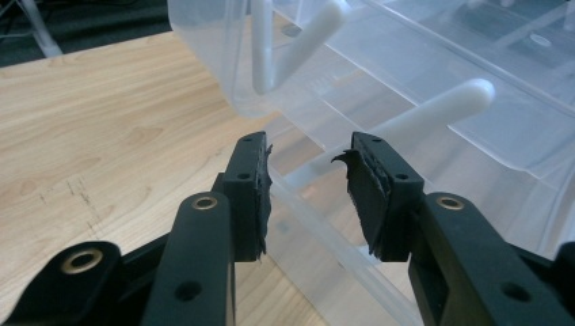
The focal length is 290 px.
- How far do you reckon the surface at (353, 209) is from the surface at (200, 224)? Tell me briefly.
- Close to 240 mm.
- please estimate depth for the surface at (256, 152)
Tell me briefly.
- Maybe 96 mm.
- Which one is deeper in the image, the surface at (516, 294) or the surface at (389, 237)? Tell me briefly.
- The surface at (389, 237), by depth.
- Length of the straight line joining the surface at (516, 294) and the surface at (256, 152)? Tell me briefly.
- Roughly 72 mm in a straight line.
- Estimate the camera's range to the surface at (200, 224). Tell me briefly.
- About 67 mm.
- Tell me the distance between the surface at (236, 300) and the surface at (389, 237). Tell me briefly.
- Straight line: 171 mm.
